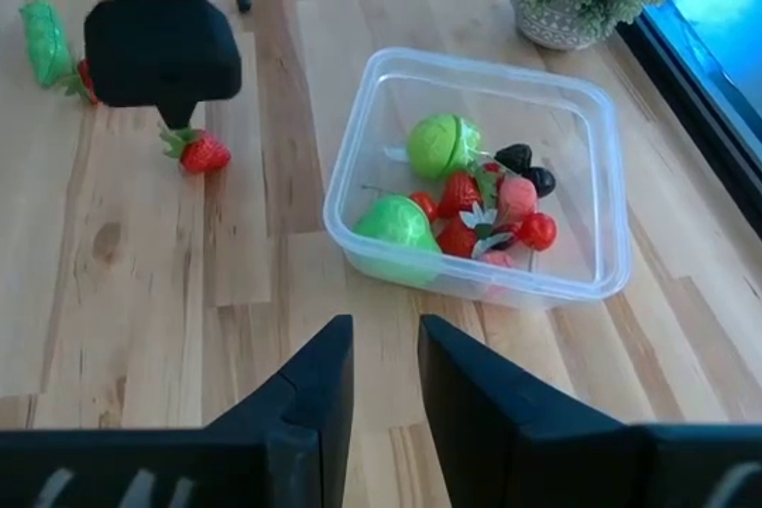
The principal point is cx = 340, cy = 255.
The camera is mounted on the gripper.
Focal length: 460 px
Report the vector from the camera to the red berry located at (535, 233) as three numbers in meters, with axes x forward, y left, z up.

(0.309, -0.128, 0.016)

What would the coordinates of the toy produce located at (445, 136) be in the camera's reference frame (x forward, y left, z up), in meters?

(0.316, -0.069, 0.083)

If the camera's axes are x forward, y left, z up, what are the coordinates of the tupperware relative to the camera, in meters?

(0.384, -0.146, 0.115)

